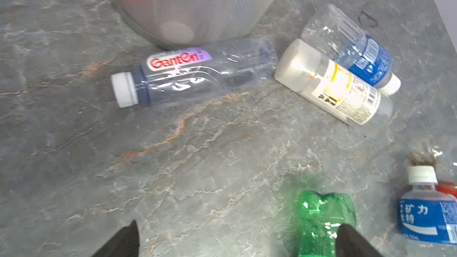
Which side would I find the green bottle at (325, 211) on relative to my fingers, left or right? Right.
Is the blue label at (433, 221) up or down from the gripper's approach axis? Down.
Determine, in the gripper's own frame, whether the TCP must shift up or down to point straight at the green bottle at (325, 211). Down.
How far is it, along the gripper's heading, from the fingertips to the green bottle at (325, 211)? 11.7 cm.
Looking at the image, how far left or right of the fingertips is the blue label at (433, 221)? 25.1 cm to the right.
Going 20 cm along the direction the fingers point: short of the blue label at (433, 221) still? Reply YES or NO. NO.
